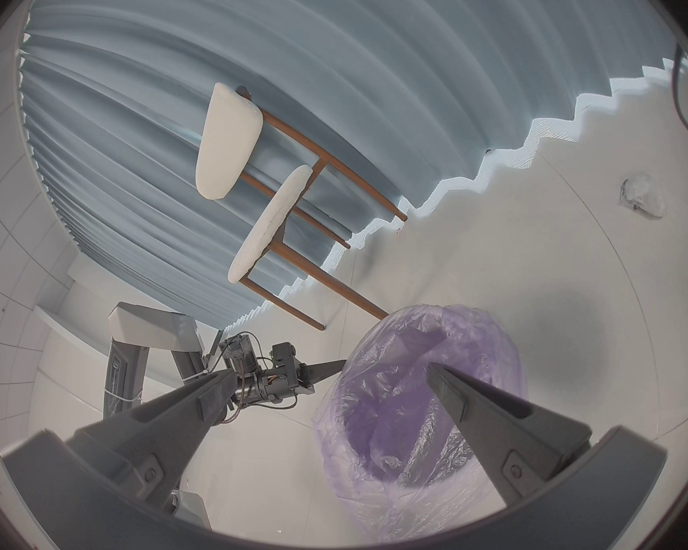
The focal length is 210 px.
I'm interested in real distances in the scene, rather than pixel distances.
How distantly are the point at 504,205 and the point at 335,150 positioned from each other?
552 millimetres

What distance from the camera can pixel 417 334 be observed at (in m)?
0.250

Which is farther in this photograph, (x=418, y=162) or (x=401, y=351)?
(x=418, y=162)

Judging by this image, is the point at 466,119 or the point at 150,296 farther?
the point at 150,296

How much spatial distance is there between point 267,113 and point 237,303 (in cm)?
168.4

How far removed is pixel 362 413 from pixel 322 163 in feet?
2.162

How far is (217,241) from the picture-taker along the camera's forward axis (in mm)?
1087

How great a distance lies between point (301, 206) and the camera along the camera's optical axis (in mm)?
876

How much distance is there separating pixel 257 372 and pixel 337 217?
2.435 feet

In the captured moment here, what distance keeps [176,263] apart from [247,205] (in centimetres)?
99.9

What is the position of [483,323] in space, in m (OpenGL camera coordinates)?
(0.149, -0.051, -0.195)

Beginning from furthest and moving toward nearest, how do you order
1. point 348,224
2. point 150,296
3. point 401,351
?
point 150,296
point 348,224
point 401,351

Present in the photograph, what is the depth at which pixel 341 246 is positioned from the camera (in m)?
1.077

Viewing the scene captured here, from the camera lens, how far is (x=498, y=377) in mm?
158

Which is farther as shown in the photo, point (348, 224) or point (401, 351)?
point (348, 224)

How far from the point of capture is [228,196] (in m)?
0.821

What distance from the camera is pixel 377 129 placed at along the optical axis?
55.1cm

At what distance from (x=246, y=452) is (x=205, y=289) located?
1.350 metres

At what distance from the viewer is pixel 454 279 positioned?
50.8cm

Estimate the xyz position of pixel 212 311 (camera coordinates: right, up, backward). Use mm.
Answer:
(-1441, -412, -2022)

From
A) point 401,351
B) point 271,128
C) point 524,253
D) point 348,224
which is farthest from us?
point 348,224

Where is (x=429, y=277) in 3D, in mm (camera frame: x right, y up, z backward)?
(246, -9, -578)

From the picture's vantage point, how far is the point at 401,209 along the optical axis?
2.655 ft
